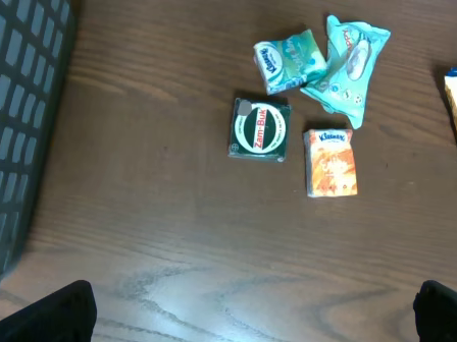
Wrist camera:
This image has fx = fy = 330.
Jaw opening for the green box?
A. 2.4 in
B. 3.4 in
A
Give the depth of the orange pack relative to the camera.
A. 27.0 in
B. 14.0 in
B
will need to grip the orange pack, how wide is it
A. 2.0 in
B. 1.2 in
A
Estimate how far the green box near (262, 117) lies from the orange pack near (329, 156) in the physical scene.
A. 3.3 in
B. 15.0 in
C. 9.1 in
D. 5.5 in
A
